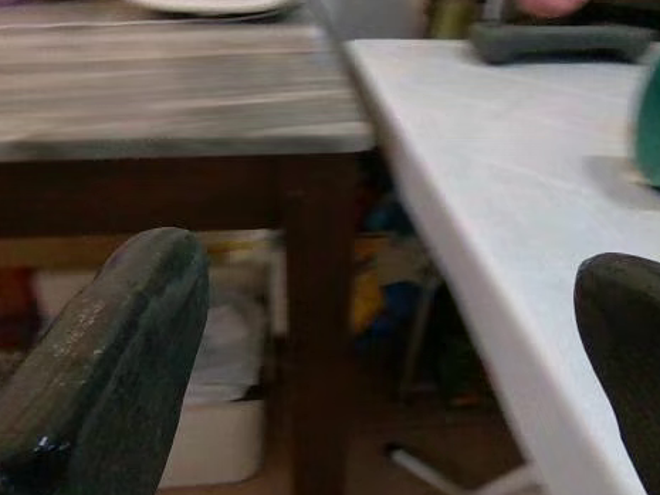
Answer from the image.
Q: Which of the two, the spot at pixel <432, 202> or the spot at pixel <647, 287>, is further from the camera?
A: spot at pixel <432, 202>
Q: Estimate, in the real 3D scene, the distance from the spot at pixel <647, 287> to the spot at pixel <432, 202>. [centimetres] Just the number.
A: 26.7
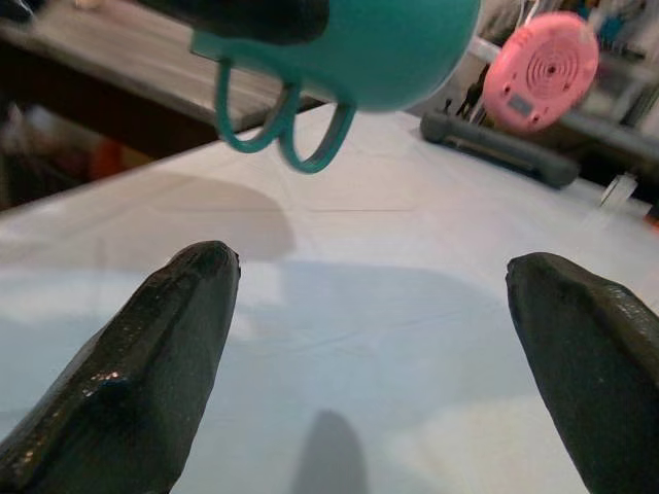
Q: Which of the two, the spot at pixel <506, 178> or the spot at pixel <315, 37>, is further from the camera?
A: spot at pixel <506, 178>
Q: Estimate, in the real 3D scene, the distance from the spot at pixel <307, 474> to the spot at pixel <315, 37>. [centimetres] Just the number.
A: 13.1
